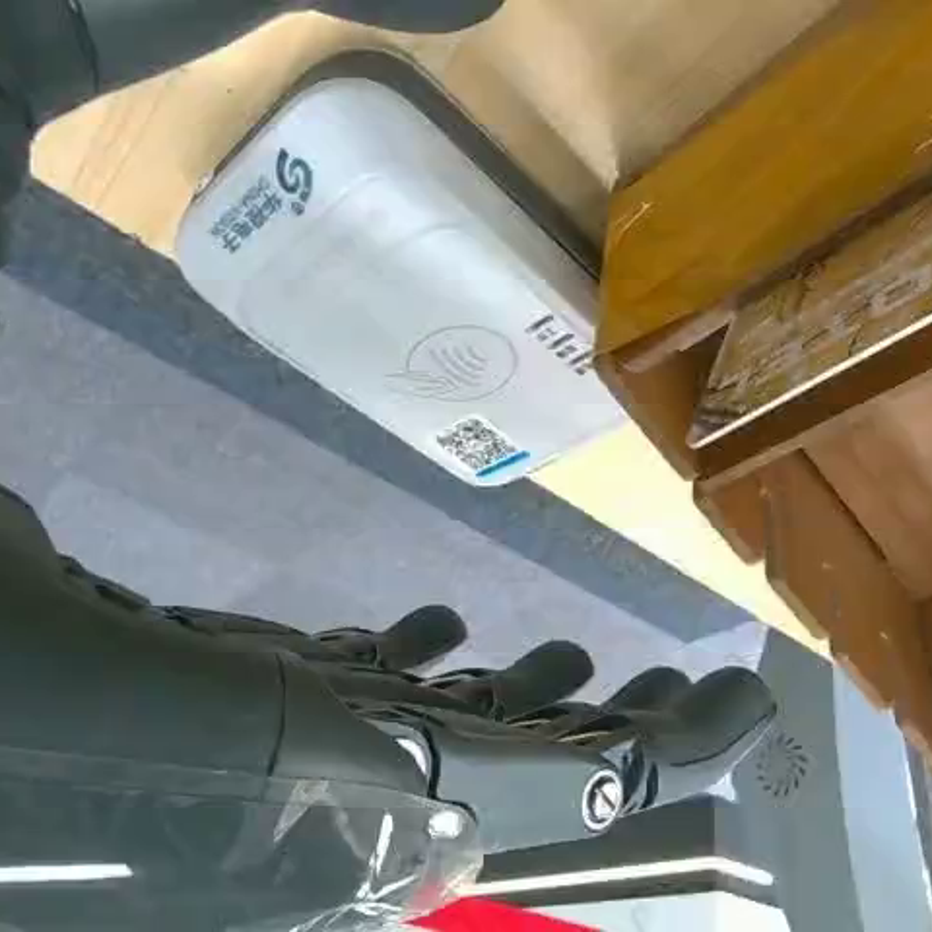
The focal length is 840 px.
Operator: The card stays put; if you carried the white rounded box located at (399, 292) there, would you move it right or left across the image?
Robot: right
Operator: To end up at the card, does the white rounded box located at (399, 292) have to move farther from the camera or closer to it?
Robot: closer
